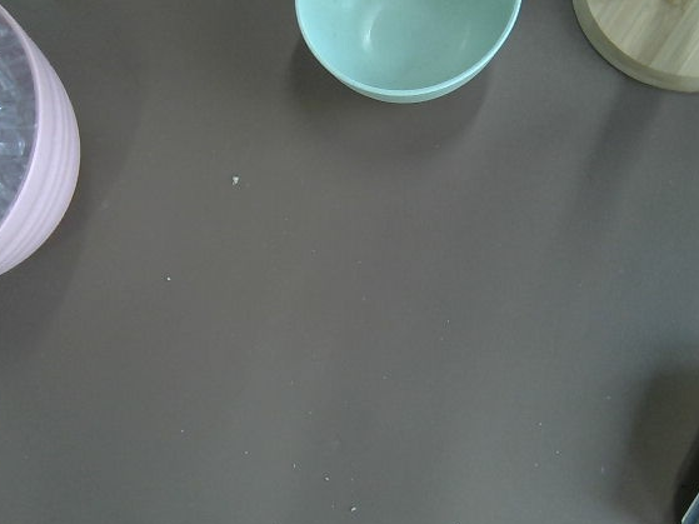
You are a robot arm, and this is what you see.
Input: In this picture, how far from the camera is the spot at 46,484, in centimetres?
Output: The spot at 46,484 appears at a camera distance of 39.9 centimetres.
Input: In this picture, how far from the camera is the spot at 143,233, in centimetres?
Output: The spot at 143,233 appears at a camera distance of 41.0 centimetres.
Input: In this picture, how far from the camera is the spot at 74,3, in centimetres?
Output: The spot at 74,3 appears at a camera distance of 44.2 centimetres.
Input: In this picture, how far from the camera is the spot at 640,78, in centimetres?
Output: The spot at 640,78 appears at a camera distance of 36.5 centimetres.
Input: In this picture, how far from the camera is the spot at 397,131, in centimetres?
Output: The spot at 397,131 appears at a camera distance of 38.9 centimetres.
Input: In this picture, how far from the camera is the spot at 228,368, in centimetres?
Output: The spot at 228,368 appears at a camera distance of 38.9 centimetres.
